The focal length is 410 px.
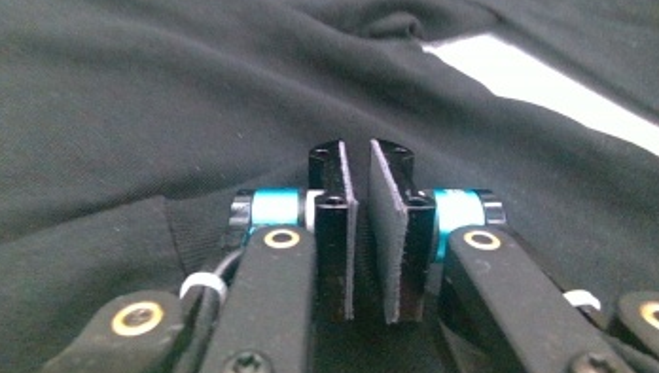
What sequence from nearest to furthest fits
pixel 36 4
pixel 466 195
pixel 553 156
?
pixel 466 195, pixel 553 156, pixel 36 4

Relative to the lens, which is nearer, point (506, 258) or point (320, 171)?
point (506, 258)

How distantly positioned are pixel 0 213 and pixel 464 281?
0.370 feet

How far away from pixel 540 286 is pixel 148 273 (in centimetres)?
7.4

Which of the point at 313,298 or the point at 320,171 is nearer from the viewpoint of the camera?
the point at 313,298

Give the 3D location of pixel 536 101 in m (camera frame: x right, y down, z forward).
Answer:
(0.069, -0.029, 0.137)

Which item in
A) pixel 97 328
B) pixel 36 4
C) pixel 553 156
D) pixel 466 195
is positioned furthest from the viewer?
pixel 36 4

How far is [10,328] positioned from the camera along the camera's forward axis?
3.13 inches

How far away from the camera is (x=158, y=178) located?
0.308 feet

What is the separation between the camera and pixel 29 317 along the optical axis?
0.263ft

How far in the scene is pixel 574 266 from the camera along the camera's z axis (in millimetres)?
94

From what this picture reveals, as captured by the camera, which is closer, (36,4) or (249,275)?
(249,275)

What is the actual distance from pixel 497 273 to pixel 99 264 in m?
0.08

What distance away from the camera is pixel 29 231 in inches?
3.61

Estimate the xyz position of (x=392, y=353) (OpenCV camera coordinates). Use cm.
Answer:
(1.3, 3.5, 8.7)

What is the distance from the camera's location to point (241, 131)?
0.10m

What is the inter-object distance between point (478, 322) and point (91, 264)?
74mm

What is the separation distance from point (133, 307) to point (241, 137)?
0.05 meters

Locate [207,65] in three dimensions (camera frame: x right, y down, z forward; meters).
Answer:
(-0.033, -0.033, 0.110)

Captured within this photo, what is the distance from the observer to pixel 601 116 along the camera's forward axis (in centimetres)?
13.4

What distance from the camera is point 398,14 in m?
0.13

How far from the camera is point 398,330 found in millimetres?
88

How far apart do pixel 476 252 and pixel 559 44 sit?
113mm
